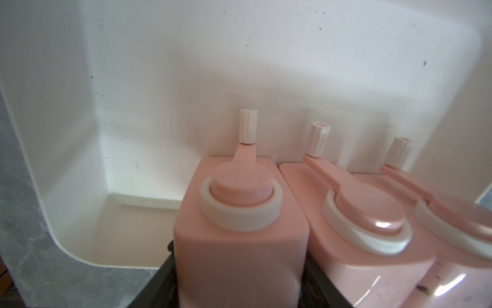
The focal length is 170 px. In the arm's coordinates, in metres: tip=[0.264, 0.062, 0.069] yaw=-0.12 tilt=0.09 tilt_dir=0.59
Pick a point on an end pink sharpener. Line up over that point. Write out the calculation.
End pink sharpener: pixel (241, 240)
Where the gripper would land: (236, 187)
Offset right in the picture ≈ -0.001 m
Offset up in the picture ≈ 0.032 m (measured parallel to the ground, though from here the point appears below the landing spot)
Picture right, in the arm's axes = (cos(yaw), sin(yaw)) = (cos(-0.12), sin(-0.12)) = (0.993, -0.120)
Picture up, in the arm's axes = (-sin(yaw), cos(yaw)) = (0.120, 0.993)
Move = offset right × picture right + offset up × picture up = -0.001 × (0.993, -0.120) + 0.032 × (0.120, 0.993) = (0.003, 0.032) m
New position = tip + move = (0.264, 0.062) + (0.003, 0.032) = (0.267, 0.094) m
Distance to move = √(0.003² + 0.032²) = 0.032 m
Lined up before moving (within 0.02 m)? 0.032 ≥ 0.02, so no
